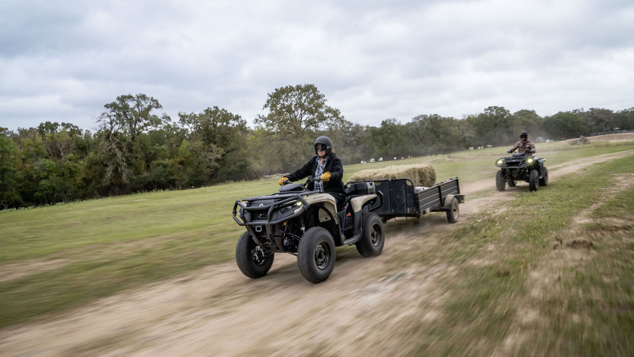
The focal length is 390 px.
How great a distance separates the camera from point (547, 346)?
2.95 m

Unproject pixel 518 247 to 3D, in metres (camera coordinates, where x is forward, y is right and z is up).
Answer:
(5.98, 3.09, -1.06)

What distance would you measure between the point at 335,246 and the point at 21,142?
63.4m

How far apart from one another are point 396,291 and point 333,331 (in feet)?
4.17

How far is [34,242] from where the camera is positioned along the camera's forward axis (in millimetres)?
11477

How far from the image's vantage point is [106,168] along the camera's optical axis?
45500 mm

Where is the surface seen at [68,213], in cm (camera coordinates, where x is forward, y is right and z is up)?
(2014, -1285, -180)

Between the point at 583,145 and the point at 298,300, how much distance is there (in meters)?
55.3

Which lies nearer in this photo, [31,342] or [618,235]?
[31,342]

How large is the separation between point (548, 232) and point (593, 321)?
3916 mm

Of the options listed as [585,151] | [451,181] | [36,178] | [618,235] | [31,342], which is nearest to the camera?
[31,342]

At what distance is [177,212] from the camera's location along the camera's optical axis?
17391 millimetres

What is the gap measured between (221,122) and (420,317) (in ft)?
179

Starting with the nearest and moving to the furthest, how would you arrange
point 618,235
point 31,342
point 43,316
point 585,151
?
1. point 31,342
2. point 43,316
3. point 618,235
4. point 585,151

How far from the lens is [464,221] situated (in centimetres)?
908

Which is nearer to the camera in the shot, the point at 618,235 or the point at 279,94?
the point at 618,235

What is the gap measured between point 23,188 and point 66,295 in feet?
159

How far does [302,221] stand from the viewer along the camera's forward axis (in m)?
5.59

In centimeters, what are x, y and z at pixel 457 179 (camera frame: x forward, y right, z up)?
(993, 358, -3)

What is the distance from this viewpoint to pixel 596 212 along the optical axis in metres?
7.95

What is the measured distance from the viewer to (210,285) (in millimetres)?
5871

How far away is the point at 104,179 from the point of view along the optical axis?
44.7 metres
